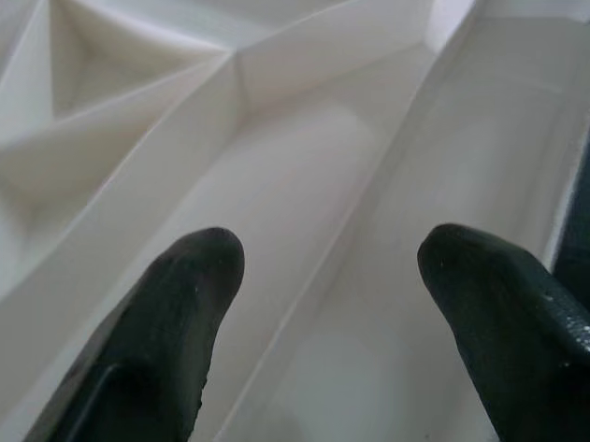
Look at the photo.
Less than 5 inches from the camera: is that where the point at x=187, y=335 is?
A: No B: Yes
B

The point at x=435, y=301 — depth?
A: 8.5 inches B: 3.9 inches
B

For this image, determine the depth of the point at x=540, y=350.
A: 2.3 inches B: 16.0 inches C: 4.4 inches D: 8.3 inches
A

Who's closer to the camera, the point at x=237, y=290 or the point at x=537, y=305?
A: the point at x=237, y=290 B: the point at x=537, y=305
B

How far away does the point at x=185, y=415 sit from the point where this was shot?
A: 1.6 inches B: 4.2 inches C: 6.8 inches D: 2.6 inches
D

what is distance of the point at x=158, y=320 to the camera
A: 0.5 inches B: 0.8 inches C: 1.4 inches D: 2.4 inches
D

Please determine how far apart the point at x=237, y=290 and the point at x=540, y=350 are.
A: 0.6 inches B: 1.3 inches C: 2.7 inches D: 0.3 inches
C

